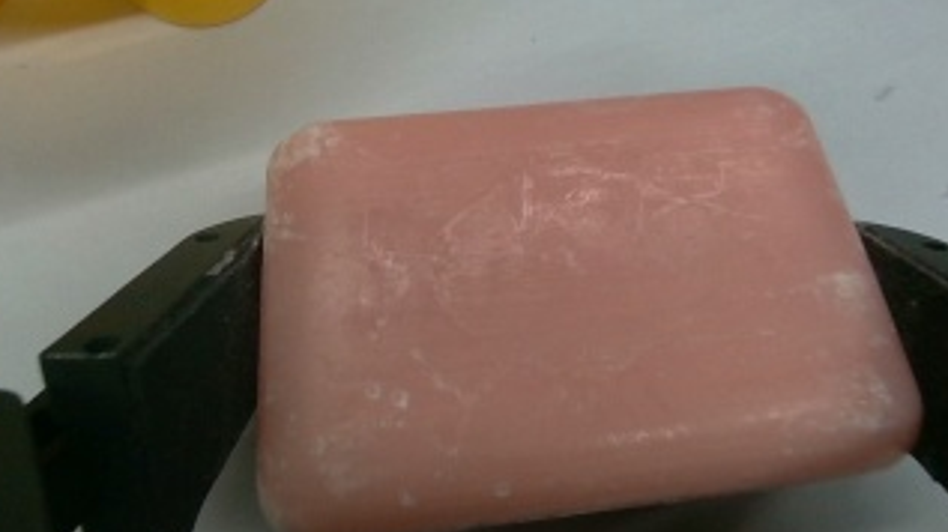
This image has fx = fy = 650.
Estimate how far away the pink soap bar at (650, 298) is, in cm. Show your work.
Physical size ≈ 6.9 cm
Edge pixels: (265, 340), (872, 275)
Size in pixels = √((872 − 265)² + (340 − 275)²) = 610 px
Distance = focal length × physical size / size in pixels = 650 × 6.9 / 610 = 7.4 cm
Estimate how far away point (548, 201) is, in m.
0.08
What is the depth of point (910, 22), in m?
0.13
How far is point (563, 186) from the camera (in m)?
0.08
